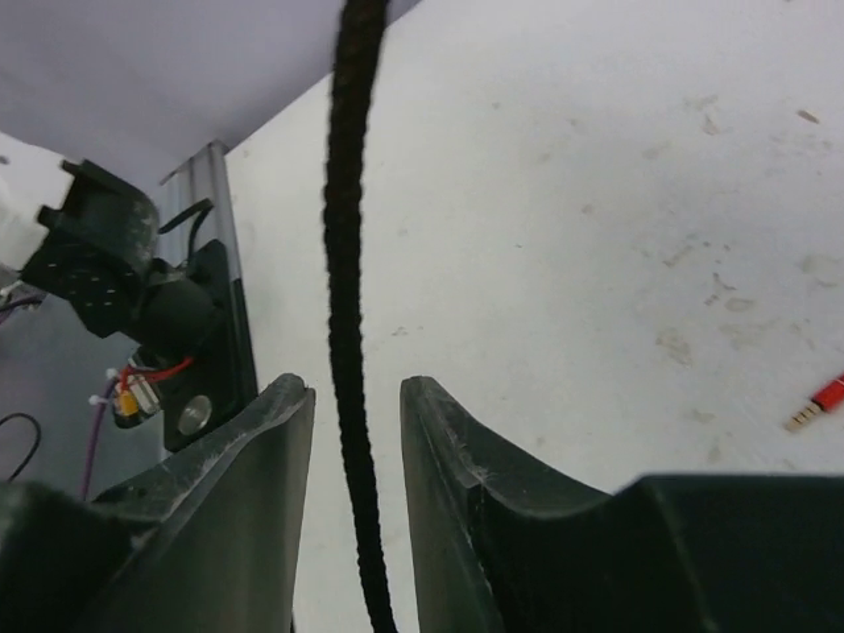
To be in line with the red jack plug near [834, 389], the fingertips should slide 18.0 centimetres to the right.
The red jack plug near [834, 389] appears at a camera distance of 21.4 centimetres.
